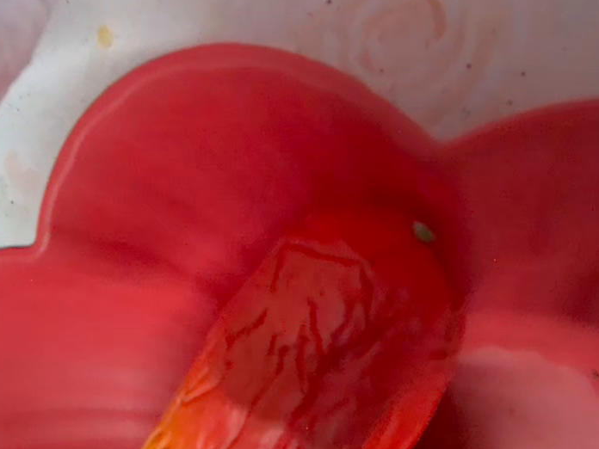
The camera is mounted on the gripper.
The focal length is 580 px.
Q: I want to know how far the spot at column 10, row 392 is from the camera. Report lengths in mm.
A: Measured from the camera, the spot at column 10, row 392 is 156 millimetres away.
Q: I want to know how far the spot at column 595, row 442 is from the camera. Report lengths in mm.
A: Measured from the camera, the spot at column 595, row 442 is 129 millimetres away.
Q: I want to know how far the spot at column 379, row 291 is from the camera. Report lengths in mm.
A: Measured from the camera, the spot at column 379, row 291 is 99 millimetres away.
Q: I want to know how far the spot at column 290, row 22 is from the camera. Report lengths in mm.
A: Measured from the camera, the spot at column 290, row 22 is 135 millimetres away.
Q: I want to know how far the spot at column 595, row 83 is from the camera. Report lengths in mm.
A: Measured from the camera, the spot at column 595, row 83 is 112 millimetres away.
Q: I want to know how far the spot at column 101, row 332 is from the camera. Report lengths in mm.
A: Measured from the camera, the spot at column 101, row 332 is 155 millimetres away.
